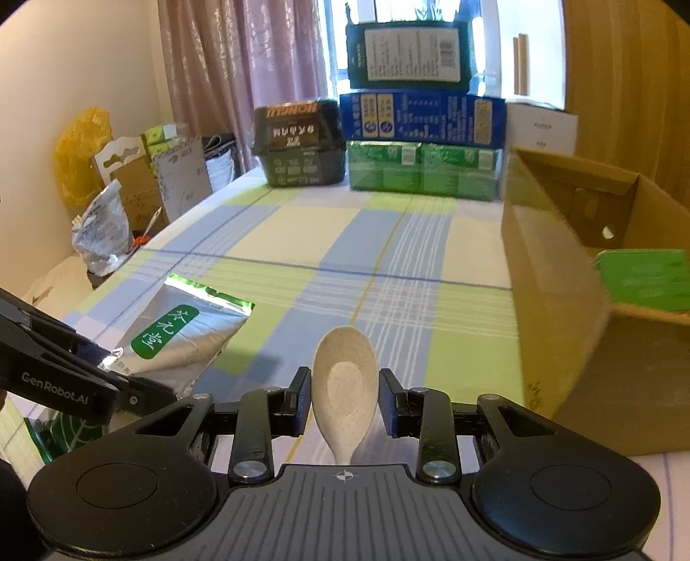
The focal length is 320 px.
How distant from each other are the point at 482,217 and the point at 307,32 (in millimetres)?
1394

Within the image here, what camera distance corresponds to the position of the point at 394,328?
0.298 m

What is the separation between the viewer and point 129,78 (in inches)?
50.94

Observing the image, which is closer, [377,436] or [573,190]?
[377,436]

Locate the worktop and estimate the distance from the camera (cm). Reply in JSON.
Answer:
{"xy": [302, 233], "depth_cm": 46.8}

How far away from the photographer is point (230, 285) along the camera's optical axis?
0.379 meters

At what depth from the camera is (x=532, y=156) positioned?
1.099ft

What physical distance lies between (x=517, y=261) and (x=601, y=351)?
20.5cm

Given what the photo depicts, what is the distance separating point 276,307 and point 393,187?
340mm

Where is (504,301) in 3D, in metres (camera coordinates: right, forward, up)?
(0.170, 0.311, -0.003)

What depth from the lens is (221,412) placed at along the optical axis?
3.32 inches

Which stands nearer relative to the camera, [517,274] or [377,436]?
[377,436]

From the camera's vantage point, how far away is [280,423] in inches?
3.65

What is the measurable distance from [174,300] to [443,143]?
474mm

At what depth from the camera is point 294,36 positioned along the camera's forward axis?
116.8 centimetres

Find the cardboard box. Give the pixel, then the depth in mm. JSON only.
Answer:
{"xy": [561, 311], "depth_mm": 161}

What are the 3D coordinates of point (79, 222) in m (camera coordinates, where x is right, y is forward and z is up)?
(-0.967, 0.865, 0.281)

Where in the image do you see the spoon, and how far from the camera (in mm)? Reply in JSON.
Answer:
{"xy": [345, 389], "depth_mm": 142}

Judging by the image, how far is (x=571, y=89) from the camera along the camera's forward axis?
0.457 m

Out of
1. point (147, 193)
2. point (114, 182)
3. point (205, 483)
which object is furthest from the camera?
point (147, 193)
